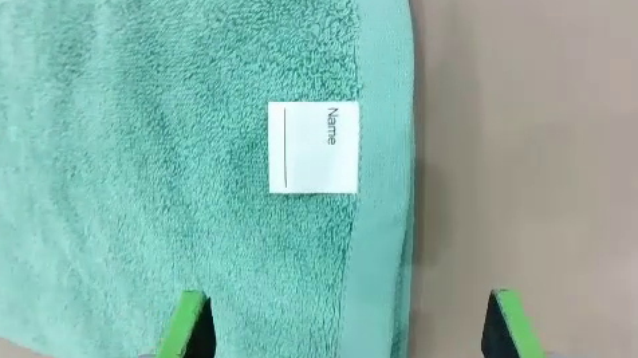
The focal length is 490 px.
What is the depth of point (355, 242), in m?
0.17
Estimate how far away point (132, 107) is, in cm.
18.4
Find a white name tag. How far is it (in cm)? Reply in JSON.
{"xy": [314, 148], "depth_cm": 17.1}
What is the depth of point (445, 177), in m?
0.17
